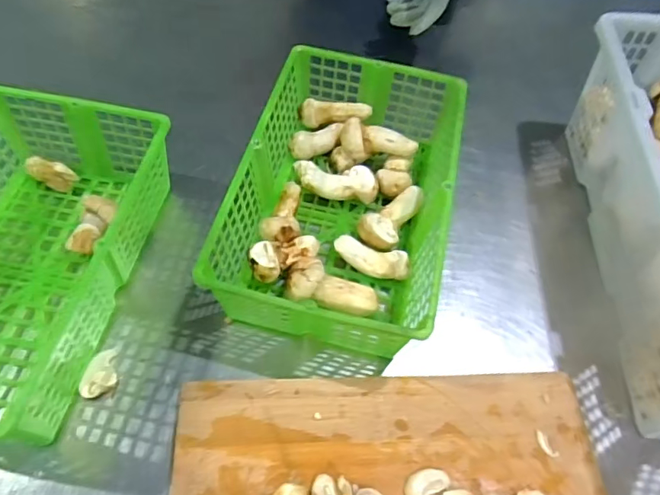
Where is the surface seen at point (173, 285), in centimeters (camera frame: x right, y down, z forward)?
(-16.9, 4.1, 54.9)

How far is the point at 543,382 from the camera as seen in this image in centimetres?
50.1

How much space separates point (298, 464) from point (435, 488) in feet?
0.392

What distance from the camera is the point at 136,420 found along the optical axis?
18.50 inches

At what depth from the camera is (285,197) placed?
589mm

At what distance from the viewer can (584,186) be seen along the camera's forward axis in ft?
2.193

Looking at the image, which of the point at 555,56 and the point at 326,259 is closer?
the point at 326,259

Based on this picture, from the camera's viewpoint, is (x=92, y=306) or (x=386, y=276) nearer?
(x=92, y=306)

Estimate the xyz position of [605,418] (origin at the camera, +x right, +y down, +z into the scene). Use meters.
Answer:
(0.272, 0.169, 0.501)

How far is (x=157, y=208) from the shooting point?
584mm

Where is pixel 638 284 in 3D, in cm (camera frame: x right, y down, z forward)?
(30.7, 3.7, 50.6)

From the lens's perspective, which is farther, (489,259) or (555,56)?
(555,56)

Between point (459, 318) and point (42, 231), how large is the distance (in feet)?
1.556

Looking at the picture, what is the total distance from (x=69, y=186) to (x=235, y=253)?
240mm

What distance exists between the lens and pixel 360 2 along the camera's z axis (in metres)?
0.799

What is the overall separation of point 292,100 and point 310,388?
1.171 feet

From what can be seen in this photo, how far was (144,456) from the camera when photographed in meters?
0.454

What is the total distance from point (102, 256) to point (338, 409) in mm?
259

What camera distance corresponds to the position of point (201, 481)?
0.435 meters

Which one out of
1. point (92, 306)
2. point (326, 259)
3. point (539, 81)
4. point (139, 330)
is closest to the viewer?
point (92, 306)

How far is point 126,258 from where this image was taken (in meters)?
0.532

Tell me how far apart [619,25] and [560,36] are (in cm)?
24.2

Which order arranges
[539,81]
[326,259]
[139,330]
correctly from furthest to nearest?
1. [539,81]
2. [326,259]
3. [139,330]
